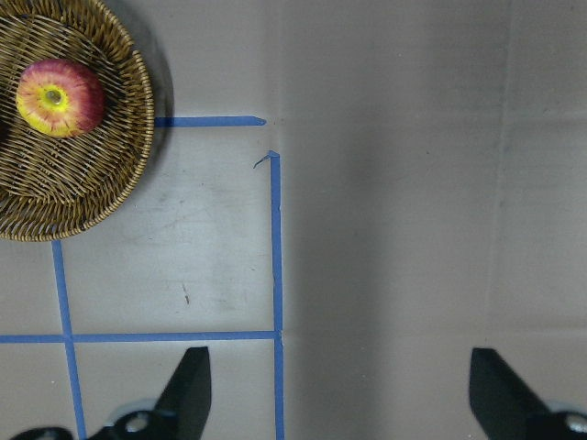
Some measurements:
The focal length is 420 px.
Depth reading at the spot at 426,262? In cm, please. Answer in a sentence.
The camera is separated from the spot at 426,262 by 46.7cm.
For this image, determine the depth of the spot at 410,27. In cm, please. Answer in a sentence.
Seen from the camera, the spot at 410,27 lies at a depth of 42.0cm.
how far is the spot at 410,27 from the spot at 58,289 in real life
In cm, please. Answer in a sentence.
The spot at 58,289 and the spot at 410,27 are 46.1cm apart.
